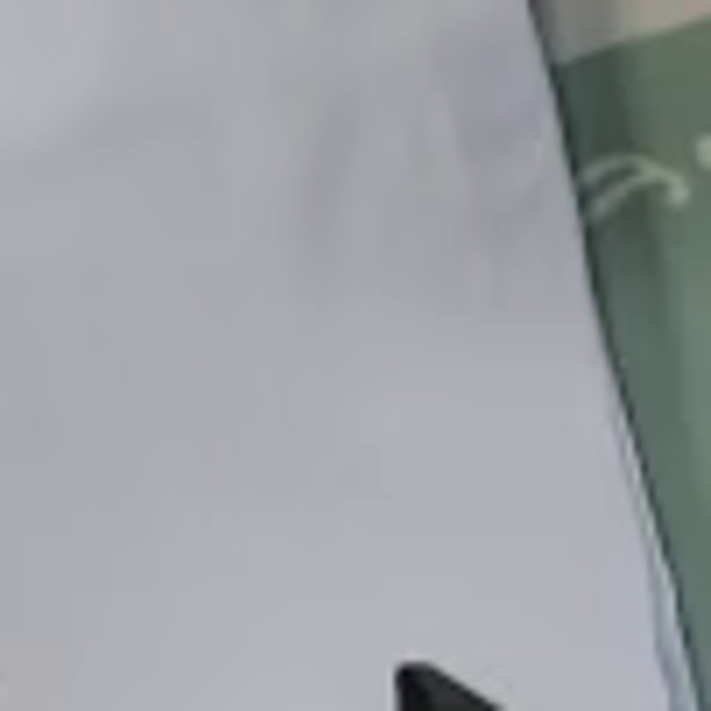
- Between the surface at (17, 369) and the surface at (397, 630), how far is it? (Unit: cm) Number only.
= 9.9
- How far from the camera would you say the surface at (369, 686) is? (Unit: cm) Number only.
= 28.8
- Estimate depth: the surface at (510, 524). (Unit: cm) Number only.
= 26.4
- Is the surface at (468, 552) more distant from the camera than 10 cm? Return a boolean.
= true
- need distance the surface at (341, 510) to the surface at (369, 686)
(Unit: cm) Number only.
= 3.3
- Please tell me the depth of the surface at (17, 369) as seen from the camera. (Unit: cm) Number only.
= 32.6
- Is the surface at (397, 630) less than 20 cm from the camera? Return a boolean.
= false
